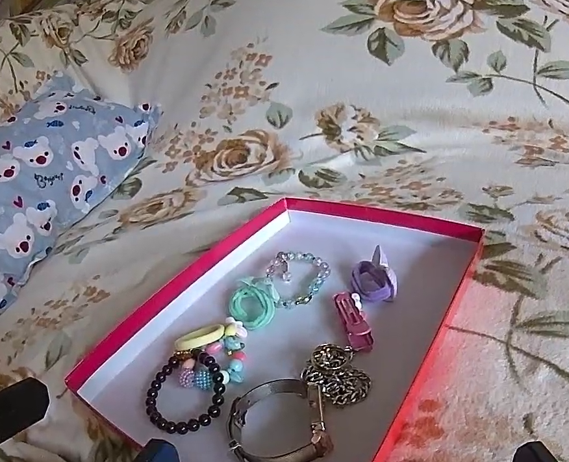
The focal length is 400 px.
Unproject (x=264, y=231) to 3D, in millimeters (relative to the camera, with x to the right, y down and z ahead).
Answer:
(-20, 0, 410)

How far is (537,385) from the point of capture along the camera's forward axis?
0.186 meters

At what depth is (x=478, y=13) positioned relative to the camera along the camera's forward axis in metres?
0.510

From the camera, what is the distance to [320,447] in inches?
6.92

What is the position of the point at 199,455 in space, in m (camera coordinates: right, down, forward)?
(-0.052, 0.122, 0.196)

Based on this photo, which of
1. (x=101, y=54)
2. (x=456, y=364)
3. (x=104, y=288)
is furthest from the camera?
(x=101, y=54)

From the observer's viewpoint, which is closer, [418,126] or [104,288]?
[104,288]

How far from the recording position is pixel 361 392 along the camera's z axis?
21.4 centimetres

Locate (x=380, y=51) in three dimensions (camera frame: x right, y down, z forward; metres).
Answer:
(0.138, -0.293, 0.580)

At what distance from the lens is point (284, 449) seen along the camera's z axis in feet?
0.618

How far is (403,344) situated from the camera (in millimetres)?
244

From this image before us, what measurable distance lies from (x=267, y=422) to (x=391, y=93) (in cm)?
52.4

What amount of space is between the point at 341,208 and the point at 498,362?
8.85 inches

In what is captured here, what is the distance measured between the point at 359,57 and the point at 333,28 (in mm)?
70

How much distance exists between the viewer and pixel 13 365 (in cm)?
35.9

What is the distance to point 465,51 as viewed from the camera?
1.741 ft

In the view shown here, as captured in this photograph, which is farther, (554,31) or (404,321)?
(554,31)

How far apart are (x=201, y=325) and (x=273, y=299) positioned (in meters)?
0.063

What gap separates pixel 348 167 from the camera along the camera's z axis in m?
0.583

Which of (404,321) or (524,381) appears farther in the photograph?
(404,321)

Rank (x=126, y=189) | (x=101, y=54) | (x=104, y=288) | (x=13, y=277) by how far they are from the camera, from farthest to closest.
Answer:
(x=101, y=54) > (x=126, y=189) > (x=13, y=277) > (x=104, y=288)

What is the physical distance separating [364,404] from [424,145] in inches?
18.29

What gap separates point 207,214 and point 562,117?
52.4cm
